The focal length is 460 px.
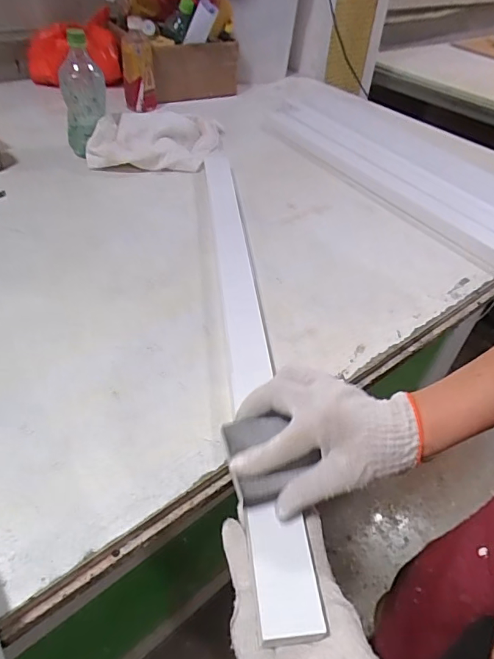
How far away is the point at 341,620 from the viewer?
341 millimetres

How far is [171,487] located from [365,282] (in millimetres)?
417

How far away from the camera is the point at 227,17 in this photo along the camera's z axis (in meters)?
1.248

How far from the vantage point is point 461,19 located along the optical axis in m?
2.240

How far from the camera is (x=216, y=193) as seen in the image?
2.849ft

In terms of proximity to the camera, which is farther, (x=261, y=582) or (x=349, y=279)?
(x=349, y=279)

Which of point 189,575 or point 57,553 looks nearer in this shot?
point 57,553

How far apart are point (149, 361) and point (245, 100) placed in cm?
99.0

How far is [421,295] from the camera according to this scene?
65.6cm

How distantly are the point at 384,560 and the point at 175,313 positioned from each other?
0.996m

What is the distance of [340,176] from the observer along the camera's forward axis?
2.976 ft

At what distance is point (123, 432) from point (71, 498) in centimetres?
7.7

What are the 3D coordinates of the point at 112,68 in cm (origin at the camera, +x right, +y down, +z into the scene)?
(-40.2, -77.9, 136.9)

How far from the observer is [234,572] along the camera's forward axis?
0.371 metres

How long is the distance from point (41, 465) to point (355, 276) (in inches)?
19.22

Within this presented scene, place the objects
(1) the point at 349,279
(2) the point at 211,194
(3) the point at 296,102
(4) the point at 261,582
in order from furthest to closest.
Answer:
(3) the point at 296,102, (2) the point at 211,194, (1) the point at 349,279, (4) the point at 261,582

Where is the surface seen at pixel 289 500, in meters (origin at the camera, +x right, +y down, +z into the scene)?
(0.034, 0.137, 0.367)

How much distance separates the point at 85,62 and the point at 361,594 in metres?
1.347

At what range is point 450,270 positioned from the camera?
2.302ft

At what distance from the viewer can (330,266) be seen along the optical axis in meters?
0.704

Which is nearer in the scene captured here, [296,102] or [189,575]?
[189,575]

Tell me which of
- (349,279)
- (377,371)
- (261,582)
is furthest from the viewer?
(349,279)

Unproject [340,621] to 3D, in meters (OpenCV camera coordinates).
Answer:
(0.070, 0.217, 0.341)
